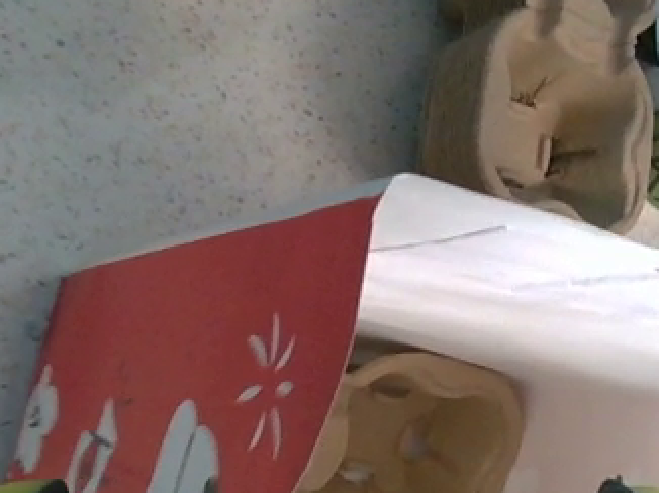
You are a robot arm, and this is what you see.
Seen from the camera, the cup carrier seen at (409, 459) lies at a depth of 38.4cm.
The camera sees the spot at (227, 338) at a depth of 14.3cm.
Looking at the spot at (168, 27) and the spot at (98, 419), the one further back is the spot at (168, 27).
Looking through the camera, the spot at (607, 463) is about 33.3cm away.
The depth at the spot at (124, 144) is 34.9cm.
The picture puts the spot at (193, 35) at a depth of 37.0cm.
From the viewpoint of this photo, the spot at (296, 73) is 39.4cm away.
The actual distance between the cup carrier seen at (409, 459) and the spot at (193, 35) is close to 22.9cm.
